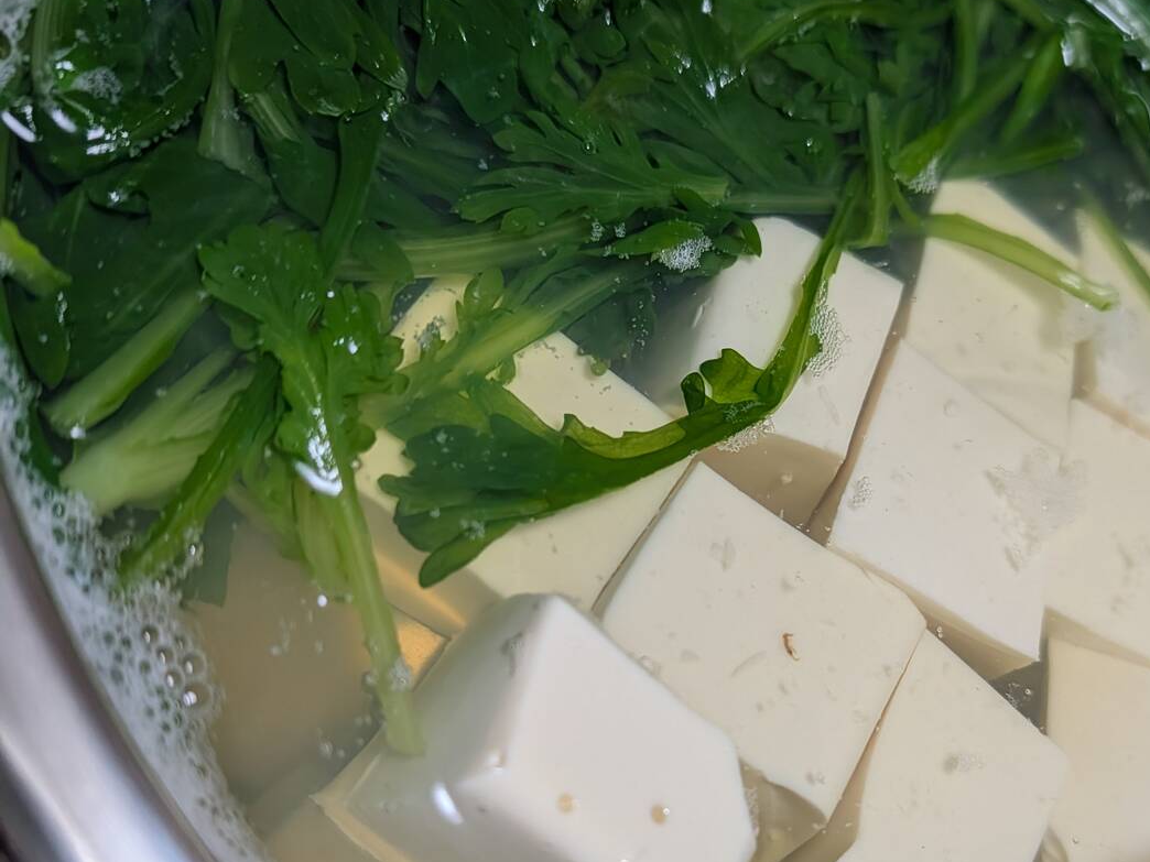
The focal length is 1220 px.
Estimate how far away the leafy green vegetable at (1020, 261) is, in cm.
18.4
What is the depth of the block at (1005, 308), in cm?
16.8
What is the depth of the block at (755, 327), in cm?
14.7
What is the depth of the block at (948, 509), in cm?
17.9
